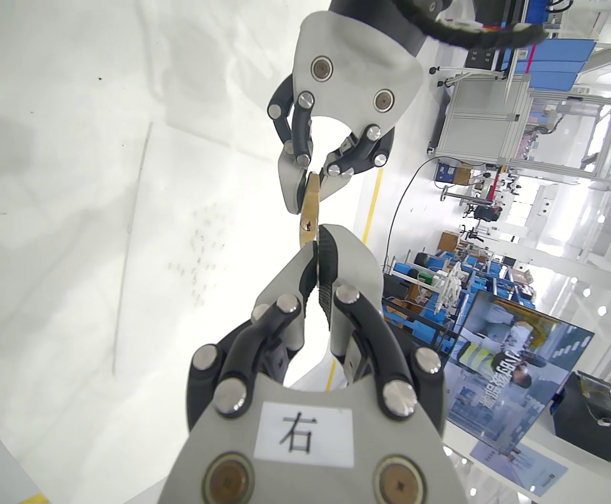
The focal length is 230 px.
camera to point (x=128, y=66) distance pls
around 18.1 cm

Relative to the camera, is point (x=456, y=266) farther off than the small brass padlock seen at (x=310, y=205)? Yes or no?
yes

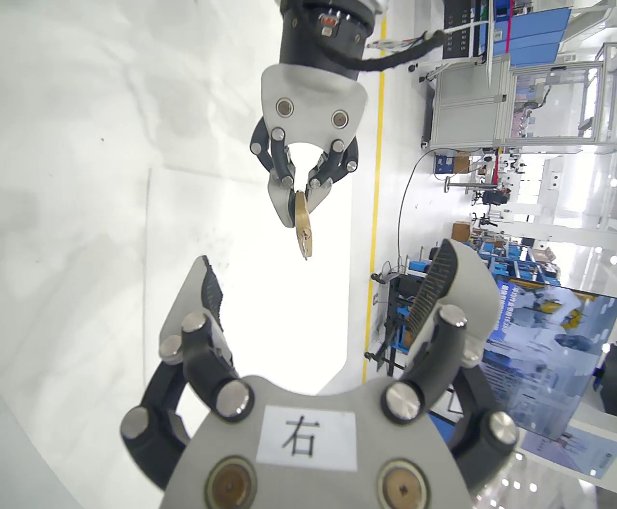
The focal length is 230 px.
camera to the lock seen at (x=302, y=224) distance pls
around 18.4 cm

Relative to the camera, is point (x=525, y=27) farther off than point (x=180, y=244)? Yes or no?
yes

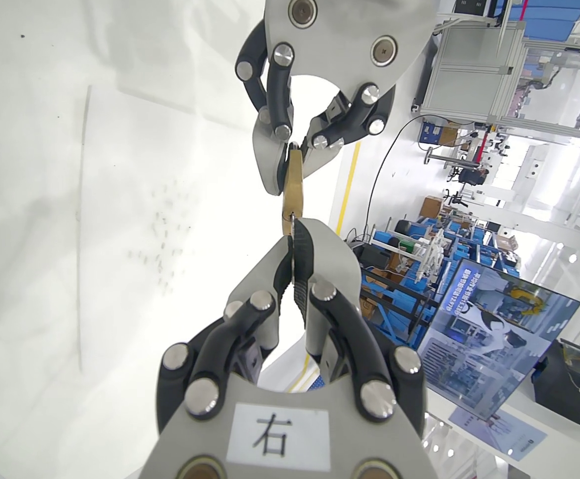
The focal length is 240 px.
camera to point (x=396, y=316) distance pls
around 288.6 cm

Relative to the camera, is the thin silver key seen at (x=293, y=266) farther off than point (x=442, y=6)? Yes or no?
no

